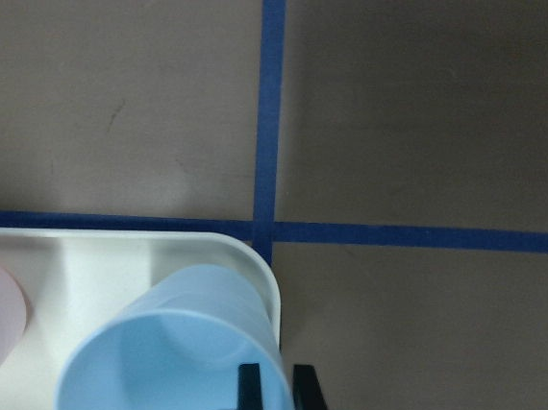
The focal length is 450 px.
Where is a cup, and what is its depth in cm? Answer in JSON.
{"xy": [159, 369], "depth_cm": 19.8}
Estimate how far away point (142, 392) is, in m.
0.182
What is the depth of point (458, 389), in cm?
23.0
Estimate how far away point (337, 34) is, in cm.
19.2
